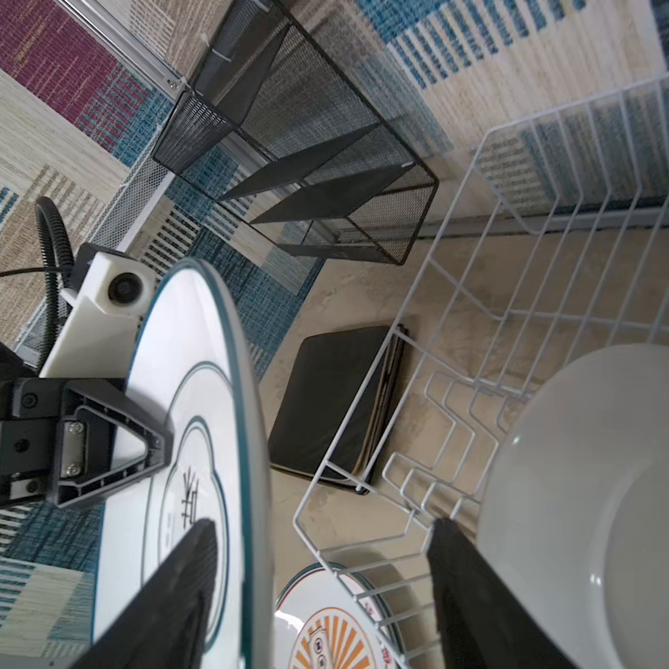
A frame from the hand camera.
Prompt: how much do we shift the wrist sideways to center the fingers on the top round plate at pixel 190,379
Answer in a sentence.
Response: The lateral shift required before the jaws line up with the top round plate at pixel 190,379 is 59 mm left.

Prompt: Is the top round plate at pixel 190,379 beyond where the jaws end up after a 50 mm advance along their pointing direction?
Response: yep

